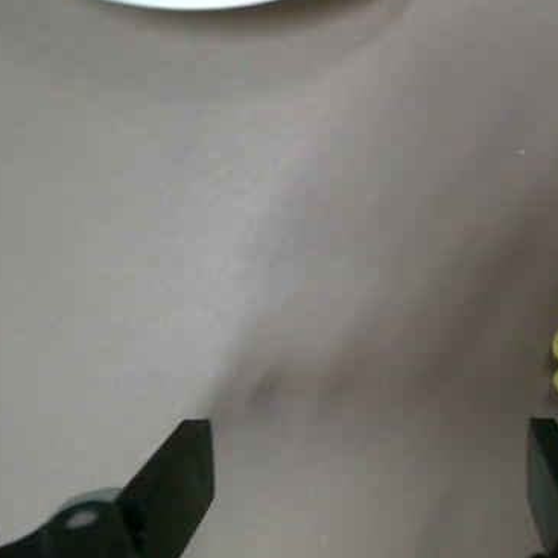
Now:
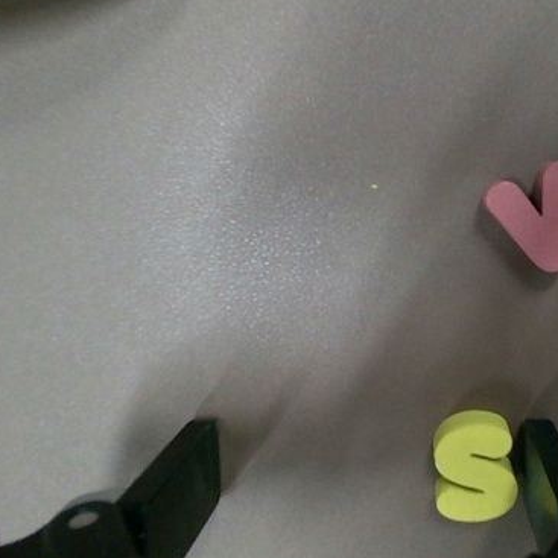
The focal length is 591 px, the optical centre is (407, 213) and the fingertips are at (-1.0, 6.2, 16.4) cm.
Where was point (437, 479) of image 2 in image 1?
[557, 369]
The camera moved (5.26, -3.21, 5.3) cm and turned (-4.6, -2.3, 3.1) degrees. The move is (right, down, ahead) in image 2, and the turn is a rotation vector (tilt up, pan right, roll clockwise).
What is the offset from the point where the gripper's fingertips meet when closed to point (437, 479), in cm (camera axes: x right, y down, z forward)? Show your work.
In image 1: (557, 369)
Lens distortion: small
Corrected for the turn = (557, 369) rotated by (4.6, 2.3, -3.1) degrees = (587, 312)
Disparity in y = 312 − 479 = -167 px
Pixels from centre = 312 − 213 = 99 px
Depth = (focal length × move down − pixels from centre × move ahead) ÷ disparity = (591 × (-3.21) − 99 × 5.3) ÷ (-167) = (-1897.11 − 524.7) ÷ (-167) = -2421.81 ÷ (-167) = 14.5 cm
Right of the camera = (x − centre x) × depth ÷ focal length = (437 − 407) × 14.5 ÷ 591 = 0.7 cm
Down from the camera = (y − centre y) × depth ÷ focal length = (479 − 213) × 14.5 ÷ 591 = 6.5 cm
Offset = (right, down, depth) − fingertips = (0.7, 6.5, 14.5) − (-1.0, 6.2, 16.4) = (1.7, 0.3, -1.9) cm
Would closing now pinch that exact spot? yes
